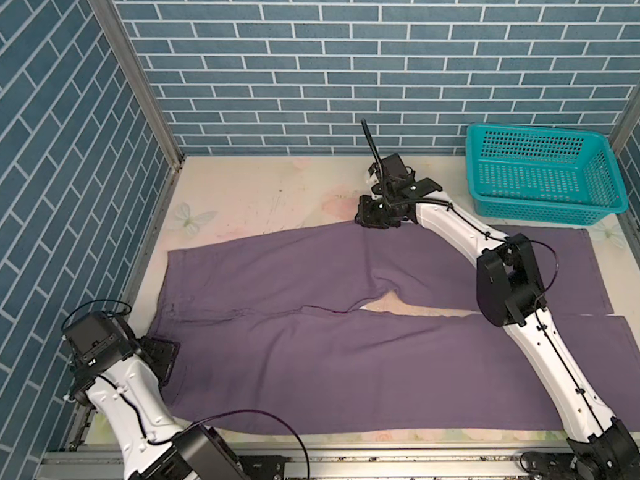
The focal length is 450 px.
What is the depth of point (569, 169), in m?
1.21
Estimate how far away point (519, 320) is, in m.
0.70
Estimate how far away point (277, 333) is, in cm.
90.6
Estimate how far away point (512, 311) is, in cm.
69.9
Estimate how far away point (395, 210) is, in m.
0.85
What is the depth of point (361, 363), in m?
0.88
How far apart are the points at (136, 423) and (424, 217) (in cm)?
52.9
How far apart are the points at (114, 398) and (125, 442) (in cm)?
6.8
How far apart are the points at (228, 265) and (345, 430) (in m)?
0.43
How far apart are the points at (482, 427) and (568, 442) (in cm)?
15.2
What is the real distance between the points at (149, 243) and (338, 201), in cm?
47.2
